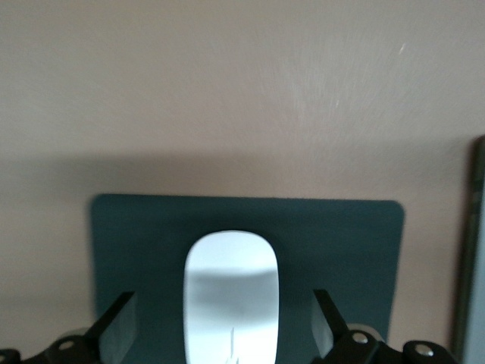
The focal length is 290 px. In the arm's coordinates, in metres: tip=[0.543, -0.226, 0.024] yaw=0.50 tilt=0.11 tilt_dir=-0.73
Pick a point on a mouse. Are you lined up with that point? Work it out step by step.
Mouse: pixel (231, 293)
Going straight down, the gripper lands at: (226, 282)
Gap right in the picture ≈ 0.002 m
Gap up in the picture ≈ -0.007 m
Picture right, in the arm's axes = (cos(yaw), sin(yaw)) = (cos(0.50), sin(0.50)) = (0.878, 0.479)
Picture up, in the arm's axes = (-sin(yaw), cos(yaw)) = (-0.479, 0.878)
Move = gap right * picture right + gap up * picture up = 0.002 * (0.878, 0.479) + (-0.007) * (-0.479, 0.878) = (0.005, -0.005) m
Target = tip + move = (0.543, -0.226) + (0.005, -0.005) = (0.548, -0.231) m
Distance to move = sqrt(0.005^2 + (-0.005)^2) = 0.007 m
Lined up (within 0.02 m)? 0.007 < 0.02, so yes
